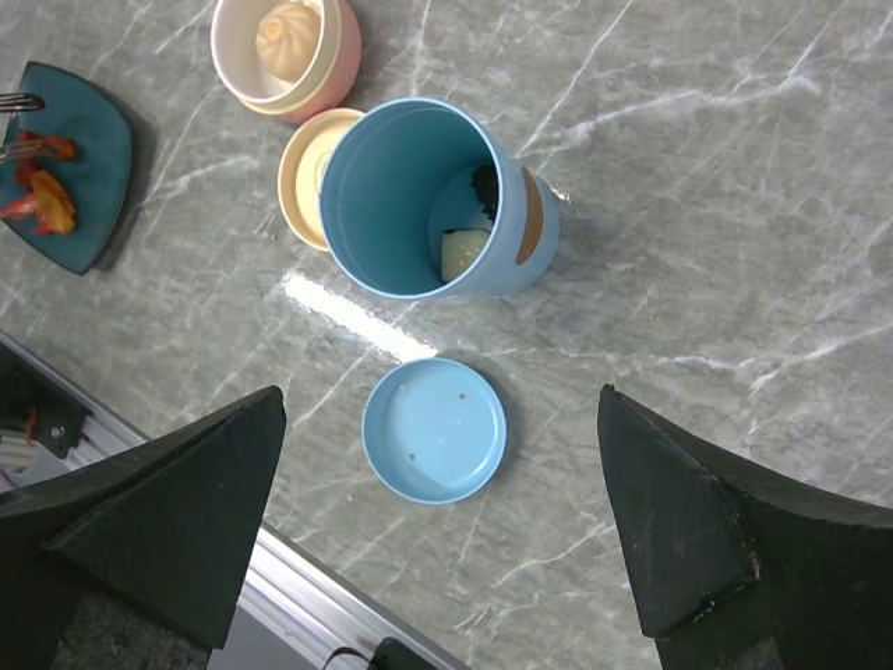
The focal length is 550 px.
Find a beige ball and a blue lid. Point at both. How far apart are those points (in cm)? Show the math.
Beige ball: pixel (289, 28), depth ~ 42.2 cm
Blue lid: pixel (436, 432), depth ~ 44.4 cm
Difference in the image plane ~ 33.6 cm
Depth difference = 44.4 - 42.2 = 2.2 cm
Total distance = sqrt(difference in the image plane**2 + depth difference**2) = sqrt(33.6**2 + 2.2**2) = 33.7 cm
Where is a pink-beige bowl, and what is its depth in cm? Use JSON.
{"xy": [327, 83], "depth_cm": 42.8}
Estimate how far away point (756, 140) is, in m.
0.362
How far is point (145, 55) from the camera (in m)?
0.540
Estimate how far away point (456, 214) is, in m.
0.429
